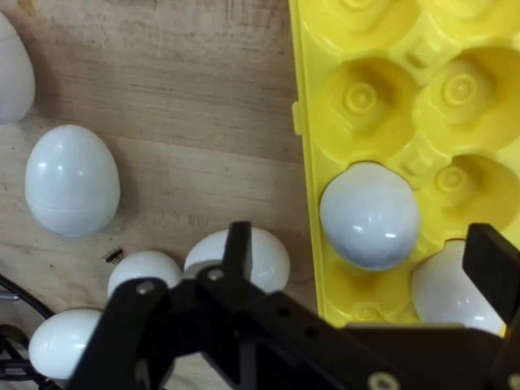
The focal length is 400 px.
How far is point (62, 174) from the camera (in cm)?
19.8
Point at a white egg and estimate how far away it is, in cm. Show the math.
Position in the image: (368, 209)
Opposite edges: (340, 174), (404, 260)
Size in pixels = √((404 - 340)² + (260 - 174)²) = 107 px
Real size ≈ 4.5 cm
Distance from the camera = focal length × real size / size in pixels = 400 × 4.5 / 107 = 16.8 cm
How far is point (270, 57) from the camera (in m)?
0.193
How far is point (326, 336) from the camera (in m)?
0.084
